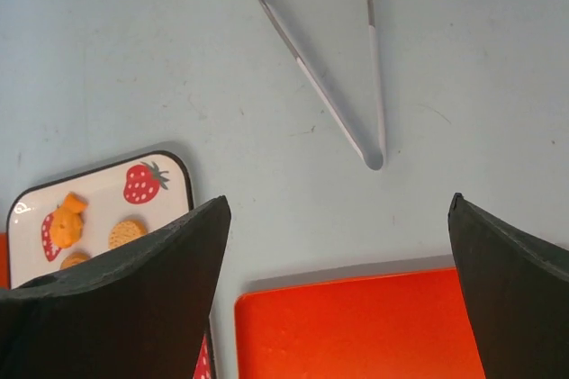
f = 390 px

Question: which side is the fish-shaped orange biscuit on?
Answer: Left.

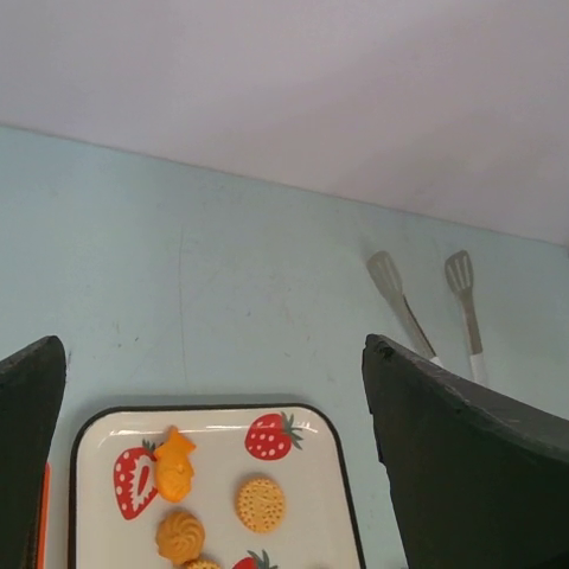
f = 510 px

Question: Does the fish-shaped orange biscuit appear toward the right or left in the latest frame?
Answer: Left.

